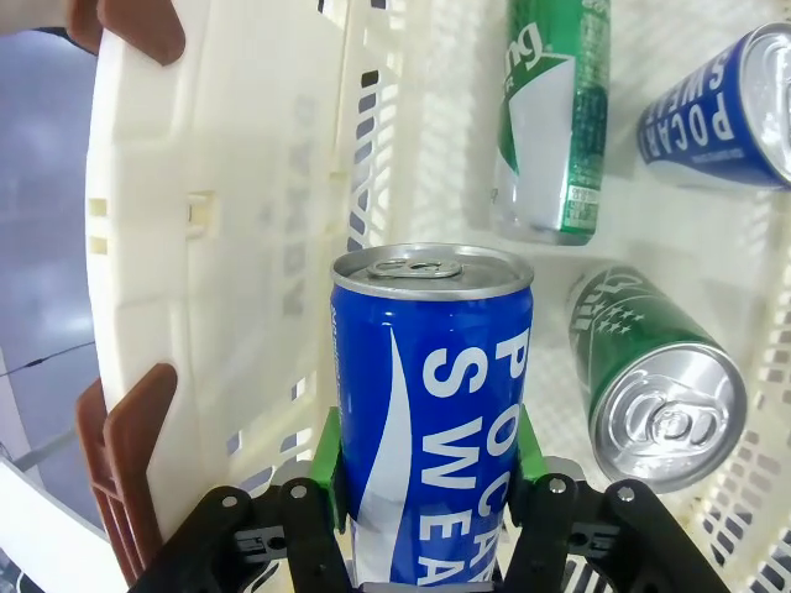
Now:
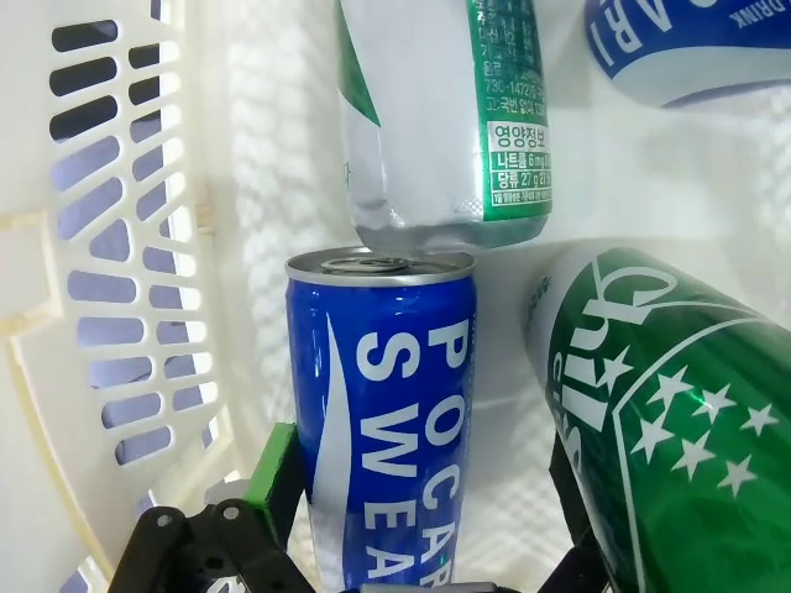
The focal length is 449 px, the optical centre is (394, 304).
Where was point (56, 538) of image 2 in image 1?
[307, 344]
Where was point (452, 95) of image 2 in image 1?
[556, 170]
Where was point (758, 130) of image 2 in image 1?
[740, 209]
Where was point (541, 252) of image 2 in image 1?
[587, 258]
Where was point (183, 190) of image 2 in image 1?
[387, 177]
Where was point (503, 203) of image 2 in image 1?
[570, 225]
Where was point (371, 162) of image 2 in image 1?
[511, 192]
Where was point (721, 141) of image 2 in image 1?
[711, 212]
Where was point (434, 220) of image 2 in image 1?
[536, 226]
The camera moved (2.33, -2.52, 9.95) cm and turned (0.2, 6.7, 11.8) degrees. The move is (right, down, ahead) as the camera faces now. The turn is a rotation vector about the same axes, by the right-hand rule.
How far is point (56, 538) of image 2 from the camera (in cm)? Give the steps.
Same point in image 1: (307, 344)
Lens distortion: too large to triangulate
Depth ≈ 6.7 cm
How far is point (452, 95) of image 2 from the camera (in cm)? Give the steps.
Same point in image 1: (556, 170)
Lens distortion: too large to triangulate
Depth ≈ 8.2 cm
